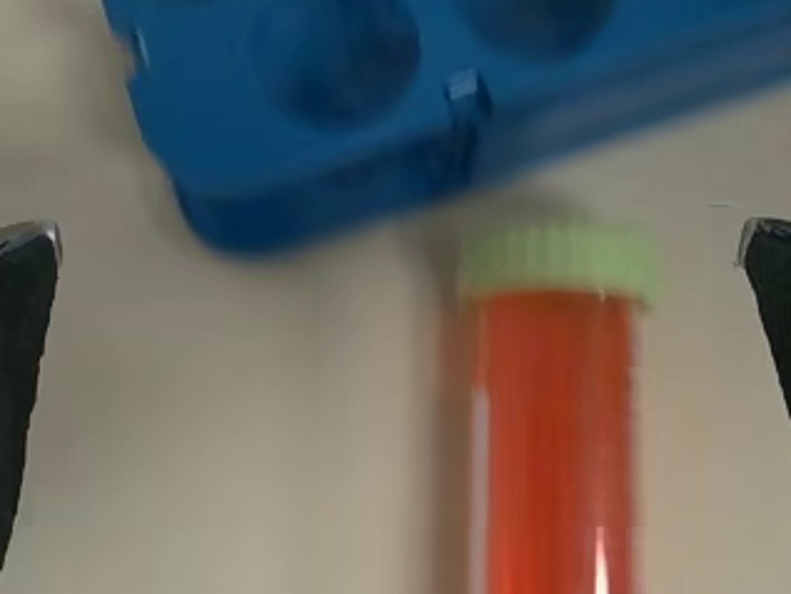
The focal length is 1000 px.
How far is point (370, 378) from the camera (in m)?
0.19
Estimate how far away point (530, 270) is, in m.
0.16
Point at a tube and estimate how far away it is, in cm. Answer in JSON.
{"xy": [547, 532], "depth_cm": 15.9}
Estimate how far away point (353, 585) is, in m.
0.18
